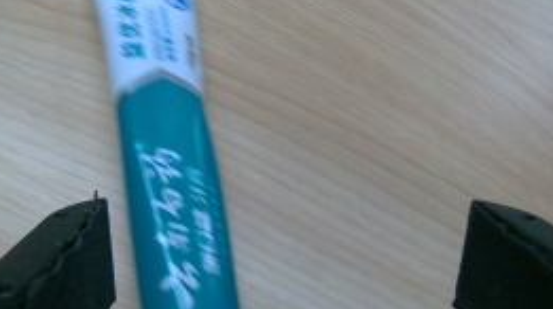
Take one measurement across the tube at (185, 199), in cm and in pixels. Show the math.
Physical span ≈ 3.1 cm
Endpoints: (127, 209), (222, 194)
Span in the image = √((222 − 127)² + (209 − 194)²) = 96 px
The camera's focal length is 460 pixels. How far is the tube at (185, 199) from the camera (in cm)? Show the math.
Depth = focal length × physical span ÷ span in the image = 460 × 3.1 ÷ 96 = 14.9 cm
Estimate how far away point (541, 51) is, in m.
0.230
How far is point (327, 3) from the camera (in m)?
0.217
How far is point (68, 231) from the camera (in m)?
0.081
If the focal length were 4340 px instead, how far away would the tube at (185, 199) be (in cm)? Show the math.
Depth = focal length × physical span ÷ span in the image = 4340 × 3.1 ÷ 96 = 140.1 cm
